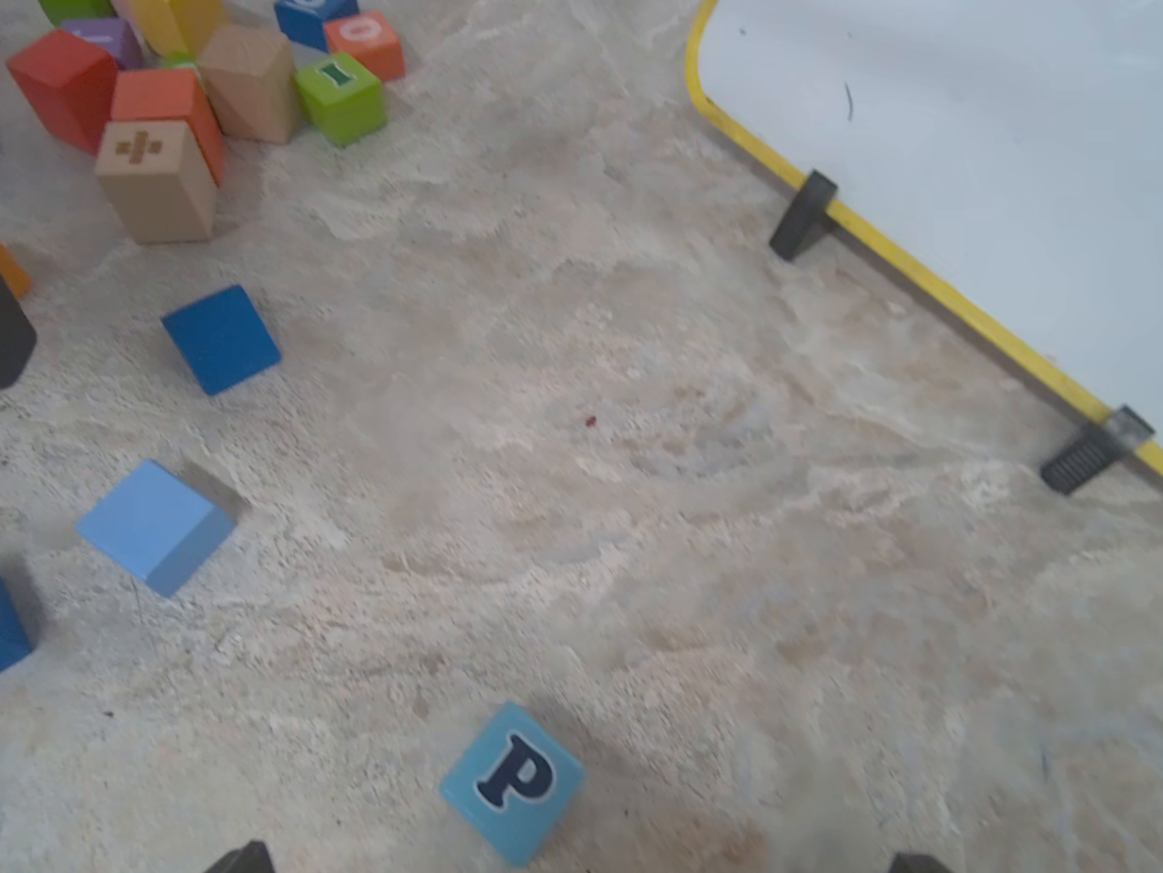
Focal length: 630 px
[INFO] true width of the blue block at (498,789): 3 centimeters
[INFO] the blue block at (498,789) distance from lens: 17 centimeters
